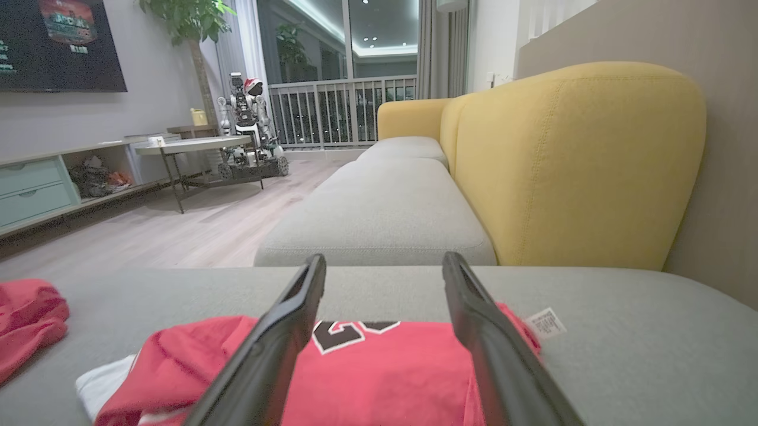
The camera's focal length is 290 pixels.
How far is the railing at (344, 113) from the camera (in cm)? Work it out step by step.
True size ≈ 82.6 cm
Edges: (342, 80), (346, 145)
Apparent size = √((346 - 342)² + (145 - 80)²) = 65 px
Depth = focal length × true size / apparent size = 290 × 82.6 / 65 = 368.5 cm
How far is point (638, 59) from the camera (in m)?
0.653
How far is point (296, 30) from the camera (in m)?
3.680
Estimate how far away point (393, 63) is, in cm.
363.2
